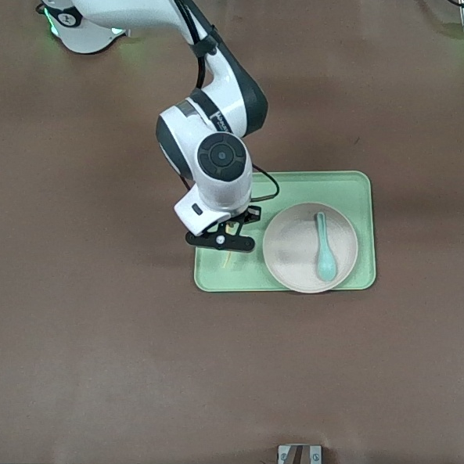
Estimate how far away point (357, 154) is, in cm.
119.0
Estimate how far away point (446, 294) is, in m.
1.071
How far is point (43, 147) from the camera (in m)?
1.213
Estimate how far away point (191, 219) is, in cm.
84.8
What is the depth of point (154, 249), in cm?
112.4
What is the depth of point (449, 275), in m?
1.084
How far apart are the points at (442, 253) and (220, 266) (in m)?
0.475
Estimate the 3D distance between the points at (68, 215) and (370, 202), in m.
0.675
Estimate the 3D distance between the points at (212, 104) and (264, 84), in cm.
50.9
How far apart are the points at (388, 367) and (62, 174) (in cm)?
83.9
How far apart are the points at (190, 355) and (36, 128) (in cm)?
66.1
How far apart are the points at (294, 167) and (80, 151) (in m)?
0.505
